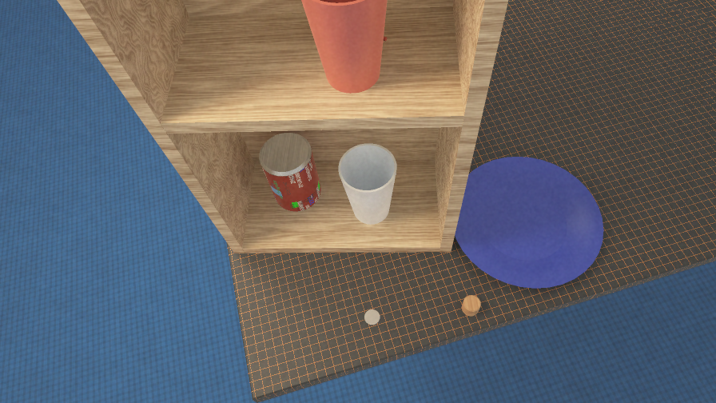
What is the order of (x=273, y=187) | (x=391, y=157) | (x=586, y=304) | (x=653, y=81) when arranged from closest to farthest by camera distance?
(x=391, y=157), (x=273, y=187), (x=653, y=81), (x=586, y=304)

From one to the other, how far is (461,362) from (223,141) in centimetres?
104.9

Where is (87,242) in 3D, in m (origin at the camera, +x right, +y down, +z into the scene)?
(-0.927, 0.141, 1.710)

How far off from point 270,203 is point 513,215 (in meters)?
0.375

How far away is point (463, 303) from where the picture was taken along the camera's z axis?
2.235 feet

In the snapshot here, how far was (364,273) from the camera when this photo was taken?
0.733 m

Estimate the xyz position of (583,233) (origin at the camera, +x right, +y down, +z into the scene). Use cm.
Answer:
(32.9, 4.7, 72.8)

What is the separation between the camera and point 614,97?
861mm

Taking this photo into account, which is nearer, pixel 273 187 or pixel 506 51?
pixel 273 187

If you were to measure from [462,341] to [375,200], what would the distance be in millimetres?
931

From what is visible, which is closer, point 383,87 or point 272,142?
point 383,87

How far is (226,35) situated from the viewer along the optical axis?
54.5cm

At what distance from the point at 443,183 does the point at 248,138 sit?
304 mm

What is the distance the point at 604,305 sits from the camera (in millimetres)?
1483

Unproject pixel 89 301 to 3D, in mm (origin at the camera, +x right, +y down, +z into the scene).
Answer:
(-861, 322, 1602)

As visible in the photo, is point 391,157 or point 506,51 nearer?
point 391,157

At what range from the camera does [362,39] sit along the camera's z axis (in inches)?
16.79

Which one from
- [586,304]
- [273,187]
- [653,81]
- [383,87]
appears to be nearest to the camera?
[383,87]

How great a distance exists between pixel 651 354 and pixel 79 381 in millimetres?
1658

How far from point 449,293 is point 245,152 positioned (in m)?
0.373

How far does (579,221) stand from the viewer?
0.740 metres

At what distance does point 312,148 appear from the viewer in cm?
78.0

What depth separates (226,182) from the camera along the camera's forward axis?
68.1 centimetres
